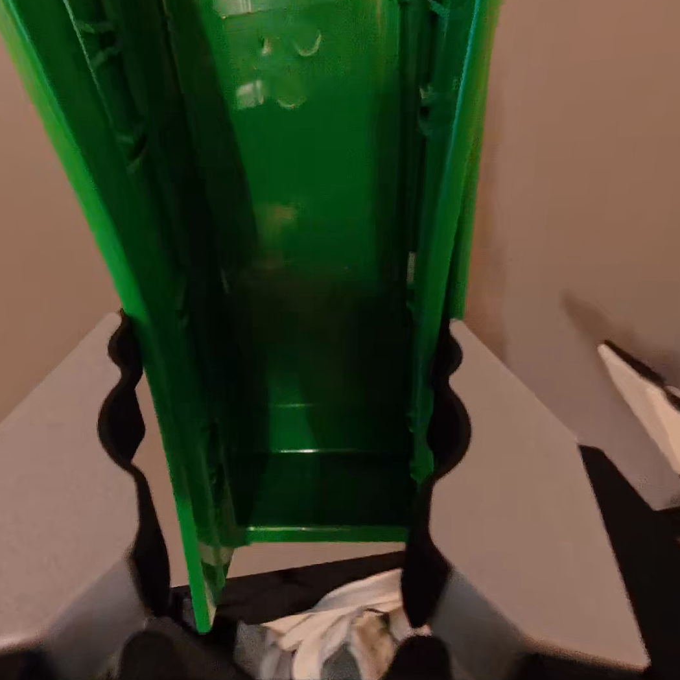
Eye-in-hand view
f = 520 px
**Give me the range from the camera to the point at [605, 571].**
~7.1 centimeters

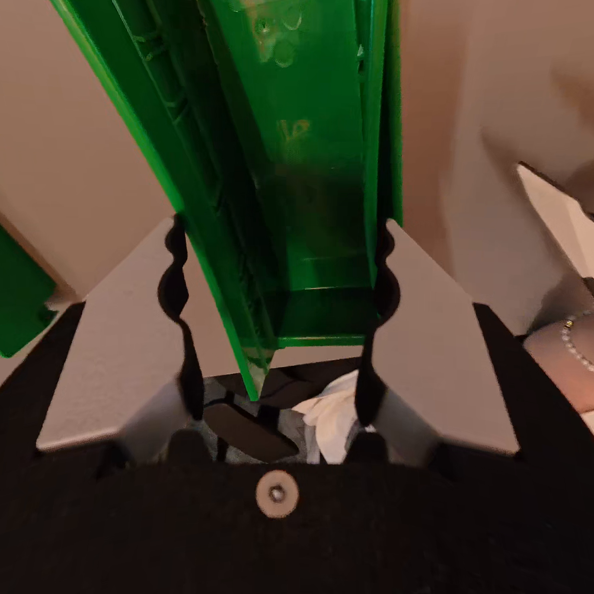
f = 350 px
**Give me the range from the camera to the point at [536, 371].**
~7.8 centimeters

